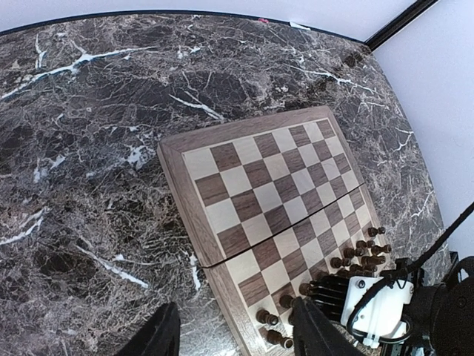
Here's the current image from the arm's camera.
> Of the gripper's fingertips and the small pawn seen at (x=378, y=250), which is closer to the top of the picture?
the small pawn seen at (x=378, y=250)
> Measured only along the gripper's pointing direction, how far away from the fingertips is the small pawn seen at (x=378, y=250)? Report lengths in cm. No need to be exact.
about 20 cm
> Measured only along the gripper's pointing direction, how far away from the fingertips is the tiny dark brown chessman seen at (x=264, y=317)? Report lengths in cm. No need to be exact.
about 10 cm
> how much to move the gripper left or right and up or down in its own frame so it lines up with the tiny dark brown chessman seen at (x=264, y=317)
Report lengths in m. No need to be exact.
right: 0.03 m, down: 0.14 m
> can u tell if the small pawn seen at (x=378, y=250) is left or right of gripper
right
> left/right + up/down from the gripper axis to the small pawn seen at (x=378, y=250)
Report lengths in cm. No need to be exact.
right: 22 cm, down: 15 cm
